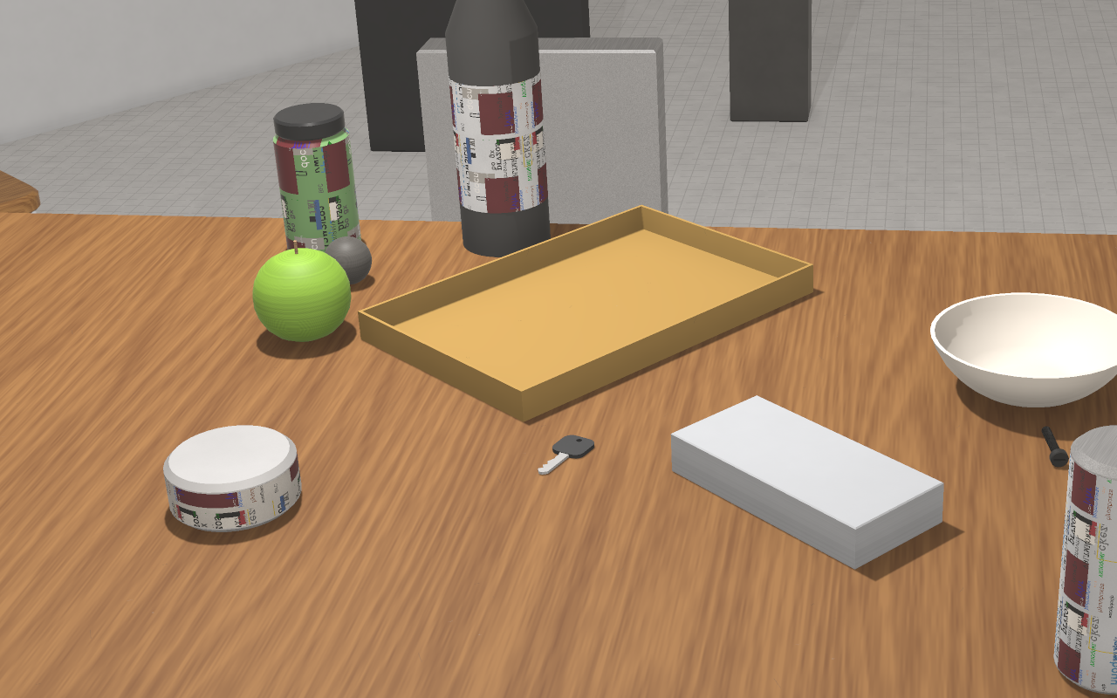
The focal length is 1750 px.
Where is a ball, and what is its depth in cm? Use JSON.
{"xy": [351, 257], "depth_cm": 142.4}
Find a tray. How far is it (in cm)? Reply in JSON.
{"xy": [583, 309], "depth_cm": 137.1}
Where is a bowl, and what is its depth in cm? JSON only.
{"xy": [1028, 347], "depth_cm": 125.2}
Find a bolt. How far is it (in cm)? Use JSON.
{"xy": [1056, 452], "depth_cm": 111.3}
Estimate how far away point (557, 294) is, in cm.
140.0
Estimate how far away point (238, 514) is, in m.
1.09
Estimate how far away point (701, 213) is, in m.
3.61
